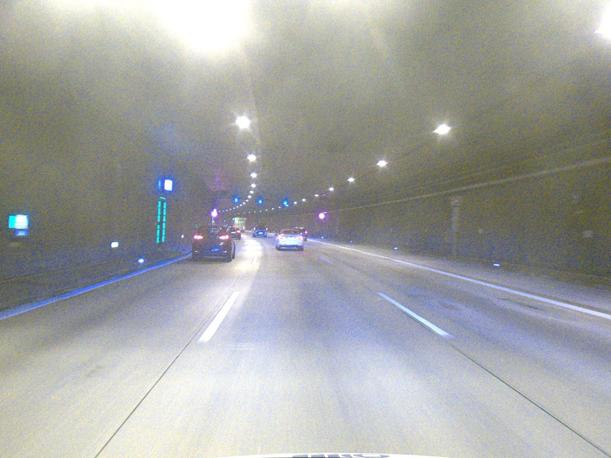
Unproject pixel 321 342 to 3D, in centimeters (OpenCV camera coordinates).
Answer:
(22, 148, 838)

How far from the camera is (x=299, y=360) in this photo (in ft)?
23.7

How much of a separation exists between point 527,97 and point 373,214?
42.3m

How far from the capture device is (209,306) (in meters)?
12.1

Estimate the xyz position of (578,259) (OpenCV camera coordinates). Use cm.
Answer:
(906, 97, 2044)

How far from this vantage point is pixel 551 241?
22.4 metres

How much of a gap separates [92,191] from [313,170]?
20.4 m

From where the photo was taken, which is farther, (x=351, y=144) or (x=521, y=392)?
(x=351, y=144)

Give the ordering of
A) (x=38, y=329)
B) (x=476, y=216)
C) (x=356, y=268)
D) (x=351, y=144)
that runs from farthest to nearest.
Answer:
(x=476, y=216)
(x=351, y=144)
(x=356, y=268)
(x=38, y=329)

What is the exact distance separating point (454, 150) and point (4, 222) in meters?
18.6

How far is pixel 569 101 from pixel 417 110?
14.3 feet

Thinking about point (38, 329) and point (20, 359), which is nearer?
point (20, 359)

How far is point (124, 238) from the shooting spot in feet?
81.9

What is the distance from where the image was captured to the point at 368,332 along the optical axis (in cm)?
935

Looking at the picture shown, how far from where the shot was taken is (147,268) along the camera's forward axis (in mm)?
23167

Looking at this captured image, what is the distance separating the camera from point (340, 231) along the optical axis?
252ft

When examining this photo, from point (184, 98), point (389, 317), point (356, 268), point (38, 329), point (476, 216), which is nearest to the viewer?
point (38, 329)

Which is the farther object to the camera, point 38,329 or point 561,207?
point 561,207

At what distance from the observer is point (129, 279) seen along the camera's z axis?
18.6m

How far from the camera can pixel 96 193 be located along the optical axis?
20709 mm

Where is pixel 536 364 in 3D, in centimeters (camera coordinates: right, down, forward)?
(266, 149, 709)

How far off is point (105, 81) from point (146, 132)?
8483 mm

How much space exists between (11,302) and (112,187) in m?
11.3
